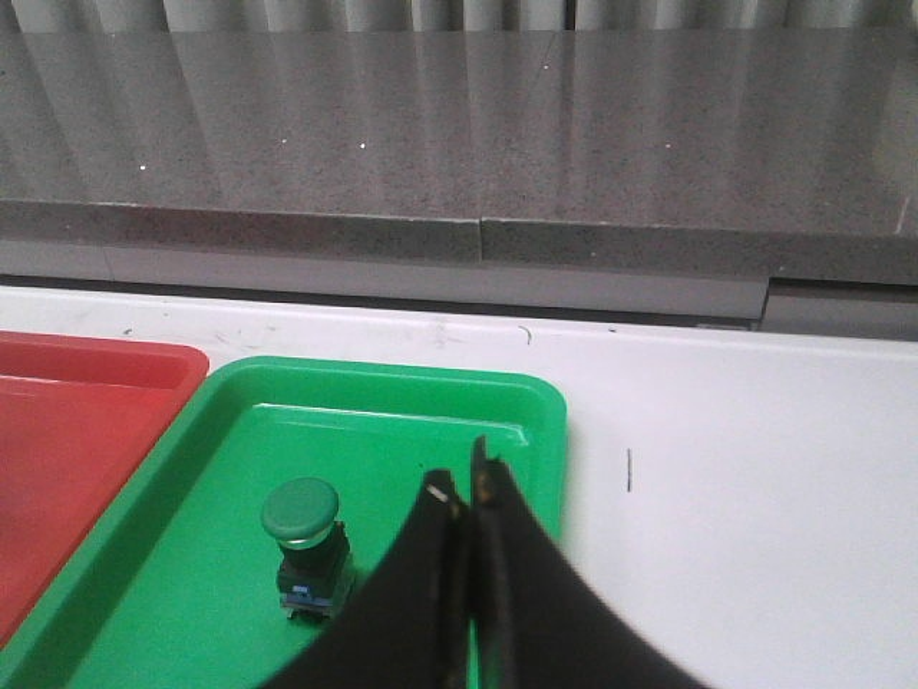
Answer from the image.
The nearer to the camera, of the red tray seen at column 88, row 405 and the green cap seen at column 301, row 508, is the green cap.
Width-wise, the green cap seen at column 301, row 508 comes in at 3.6 centimetres.
The estimated distance from the green cap seen at column 301, row 508 to the red tray seen at column 88, row 405 is 28.6 centimetres.
